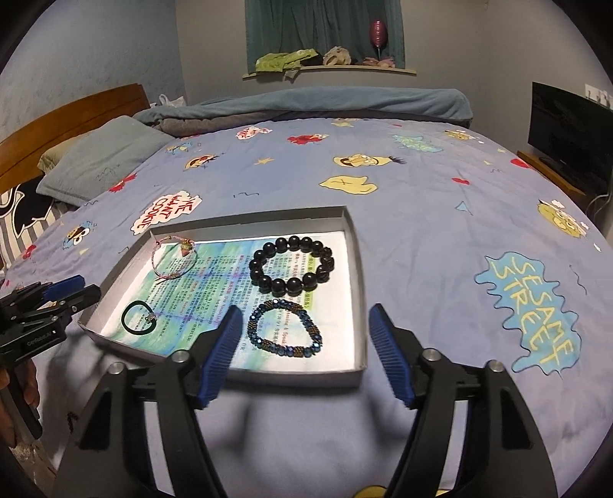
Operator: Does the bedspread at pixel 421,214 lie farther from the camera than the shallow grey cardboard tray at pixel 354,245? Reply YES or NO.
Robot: YES
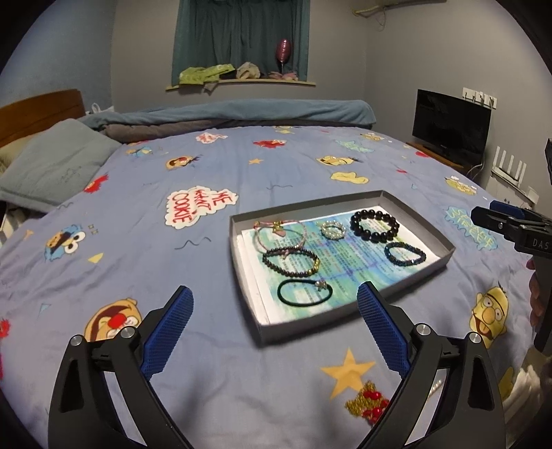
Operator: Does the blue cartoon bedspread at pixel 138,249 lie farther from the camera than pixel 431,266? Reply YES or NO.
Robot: YES
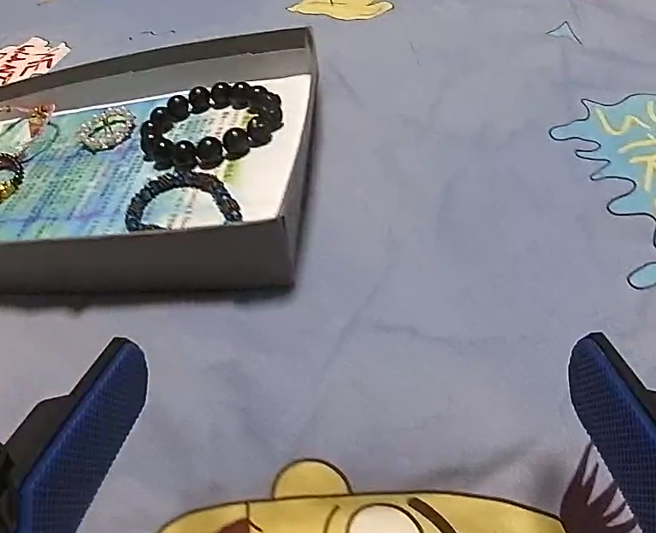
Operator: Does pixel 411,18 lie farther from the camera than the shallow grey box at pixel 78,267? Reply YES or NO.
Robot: YES
